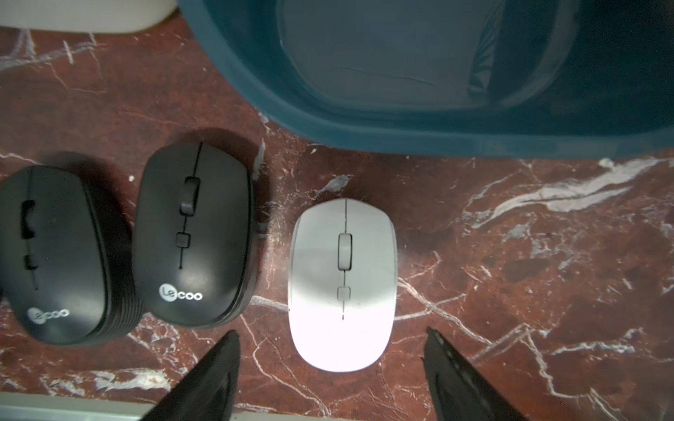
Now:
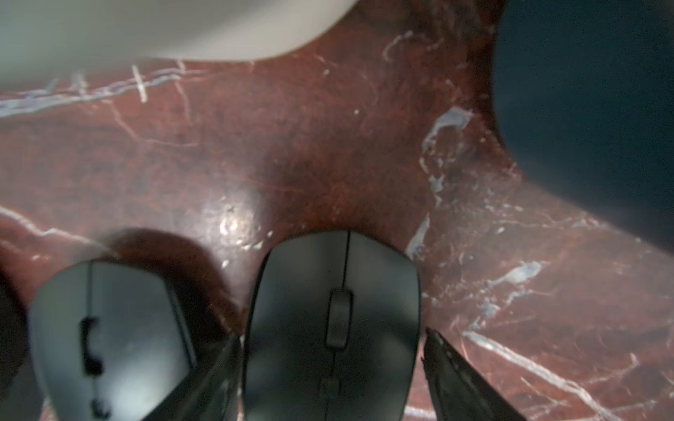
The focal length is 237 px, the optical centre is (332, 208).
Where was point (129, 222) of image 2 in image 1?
[64, 147]
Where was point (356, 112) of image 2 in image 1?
[204, 69]
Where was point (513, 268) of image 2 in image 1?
[330, 180]
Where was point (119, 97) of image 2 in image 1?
[55, 60]
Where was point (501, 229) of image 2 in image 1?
[314, 150]
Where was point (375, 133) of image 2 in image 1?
[218, 83]
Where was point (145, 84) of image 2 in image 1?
[72, 52]
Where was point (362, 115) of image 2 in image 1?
[208, 71]
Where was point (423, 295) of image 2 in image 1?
[272, 202]
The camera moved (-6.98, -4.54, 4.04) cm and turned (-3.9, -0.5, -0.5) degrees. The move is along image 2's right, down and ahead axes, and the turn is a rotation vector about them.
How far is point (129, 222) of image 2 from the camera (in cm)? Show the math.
Same point in image 1: (64, 147)
Lens distortion: small
Without the rotation = (64, 147) rotated by (3.9, 0.5, 0.5) degrees = (64, 128)
Shift in y = 128 - 222 = -94 px
Pixels from centre = 128 - 208 = -80 px
Depth = (focal length * move down - pixels from centre * move ahead) / shift = (237 * (-4.54) - (-80) * 4.04) / (-94) = (-1075.98 - (-323.2)) / (-94) = -752.78 / (-94) = 8.0 cm
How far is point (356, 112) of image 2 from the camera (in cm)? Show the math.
Same point in image 1: (204, 69)
Lens distortion: small, but non-square pixels can throw off triangulation
Depth by eye ≈ 7.4 cm
